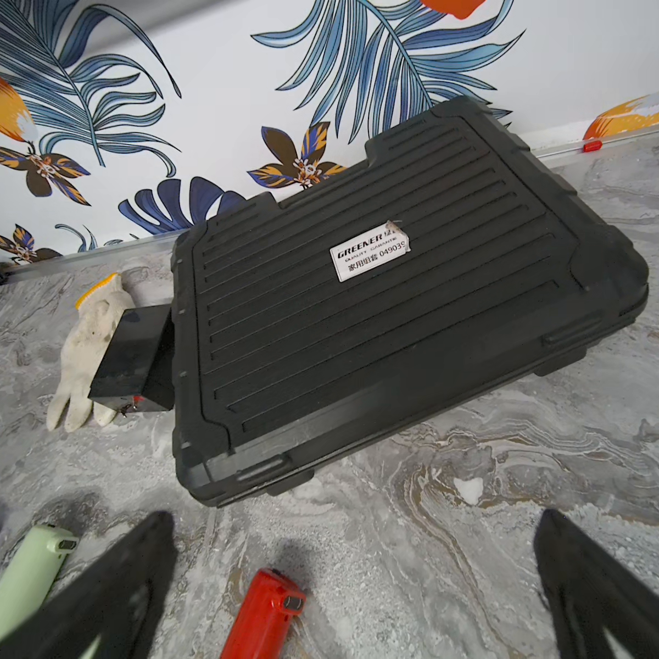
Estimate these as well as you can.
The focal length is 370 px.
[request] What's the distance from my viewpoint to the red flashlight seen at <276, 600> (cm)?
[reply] It's 25 cm away.
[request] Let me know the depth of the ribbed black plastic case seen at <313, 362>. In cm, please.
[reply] Around 28 cm.
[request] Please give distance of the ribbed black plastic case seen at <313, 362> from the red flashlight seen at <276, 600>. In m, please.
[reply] Around 0.15 m, point to point.
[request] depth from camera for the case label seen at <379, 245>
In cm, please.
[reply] Roughly 32 cm from the viewpoint.
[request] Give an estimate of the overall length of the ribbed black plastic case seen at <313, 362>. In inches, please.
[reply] Estimated 14 in.
